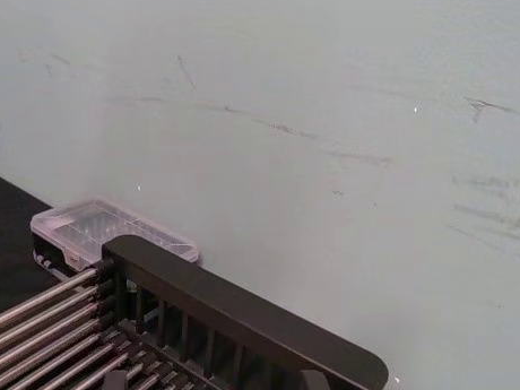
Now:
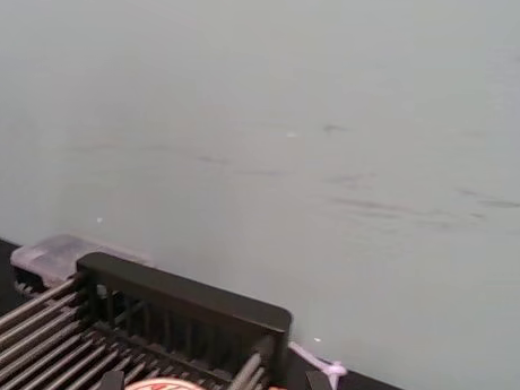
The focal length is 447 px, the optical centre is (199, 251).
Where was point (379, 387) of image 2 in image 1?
out of view
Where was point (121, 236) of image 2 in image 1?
[162, 212]
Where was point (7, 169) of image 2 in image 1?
[38, 114]
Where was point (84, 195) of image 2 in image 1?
[123, 155]
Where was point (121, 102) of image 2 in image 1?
[180, 42]
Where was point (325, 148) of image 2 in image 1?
[464, 135]
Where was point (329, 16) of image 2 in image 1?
out of view
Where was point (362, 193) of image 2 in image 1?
[510, 207]
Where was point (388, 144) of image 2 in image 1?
out of view
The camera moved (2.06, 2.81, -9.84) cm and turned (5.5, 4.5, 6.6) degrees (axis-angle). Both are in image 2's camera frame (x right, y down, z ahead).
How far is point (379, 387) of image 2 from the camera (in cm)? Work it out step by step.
Same point in image 1: out of view, so can't triangulate
Estimated depth ≈ 40.0 cm
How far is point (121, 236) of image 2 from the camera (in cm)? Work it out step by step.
Same point in image 1: (162, 212)
Lens distortion: small
Corrected for the turn = (162, 212) rotated by (-5.5, -4.5, -6.6) degrees = (125, 261)
Parallax in y = 261 - 236 = 25 px
Pixels from centre = 261 - 251 = 10 px
Depth = (focal length * move down - pixels from centre * move ahead) / parallax = (447 * 2.81 - 10 * (-9.84)) / 25 = (1256.07 - (-98.4)) / 25 = 1354.47 / 25 = 54.2 cm
